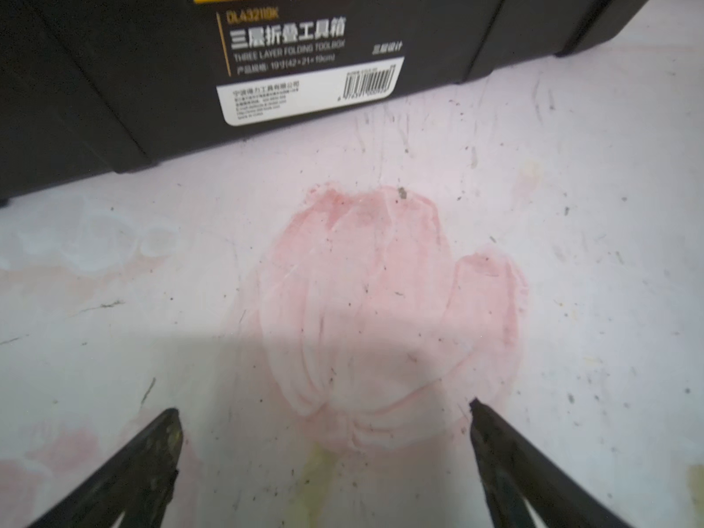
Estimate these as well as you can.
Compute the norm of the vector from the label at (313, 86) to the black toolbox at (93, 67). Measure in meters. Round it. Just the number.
0.08
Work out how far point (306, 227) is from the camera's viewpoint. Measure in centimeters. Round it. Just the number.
13
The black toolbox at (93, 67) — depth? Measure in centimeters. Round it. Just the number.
9
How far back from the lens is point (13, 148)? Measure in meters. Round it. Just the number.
0.10
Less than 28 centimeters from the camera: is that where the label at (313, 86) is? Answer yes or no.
yes
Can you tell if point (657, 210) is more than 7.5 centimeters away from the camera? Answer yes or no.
yes
